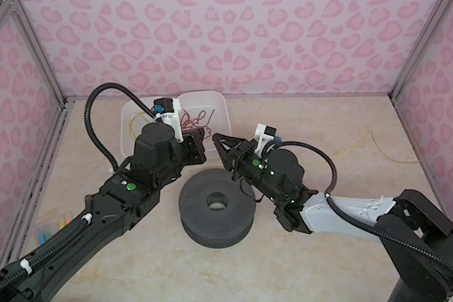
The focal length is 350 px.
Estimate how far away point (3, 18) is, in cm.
88.9
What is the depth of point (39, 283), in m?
0.429
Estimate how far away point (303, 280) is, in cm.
84.7
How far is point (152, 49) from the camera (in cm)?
111.8
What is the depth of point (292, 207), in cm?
68.4
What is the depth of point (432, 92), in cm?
108.5
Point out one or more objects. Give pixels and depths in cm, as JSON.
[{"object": "dark grey cable spool", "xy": [223, 223], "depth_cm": 86.3}]
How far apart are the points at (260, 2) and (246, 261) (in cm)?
70.4
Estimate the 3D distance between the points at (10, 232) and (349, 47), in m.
1.148
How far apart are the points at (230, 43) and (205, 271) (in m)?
0.670
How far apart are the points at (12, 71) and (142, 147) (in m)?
0.642
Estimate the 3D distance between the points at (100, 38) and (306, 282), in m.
0.899
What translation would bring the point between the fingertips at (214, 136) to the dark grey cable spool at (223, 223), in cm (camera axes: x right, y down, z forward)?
2.2, 21.4, 4.1
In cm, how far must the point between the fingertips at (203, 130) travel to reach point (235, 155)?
10.3
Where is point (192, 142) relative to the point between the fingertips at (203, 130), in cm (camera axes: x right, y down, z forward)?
-1.9, 2.2, -10.6
